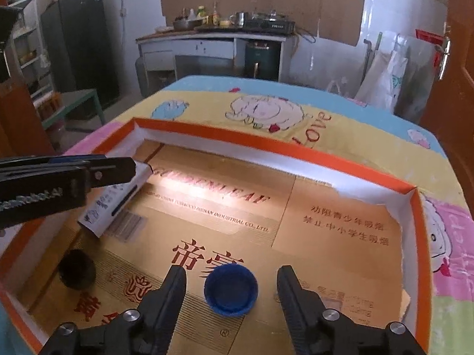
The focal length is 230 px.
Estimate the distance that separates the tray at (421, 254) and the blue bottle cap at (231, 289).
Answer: 5.4 inches
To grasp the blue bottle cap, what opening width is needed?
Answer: 1.2 inches
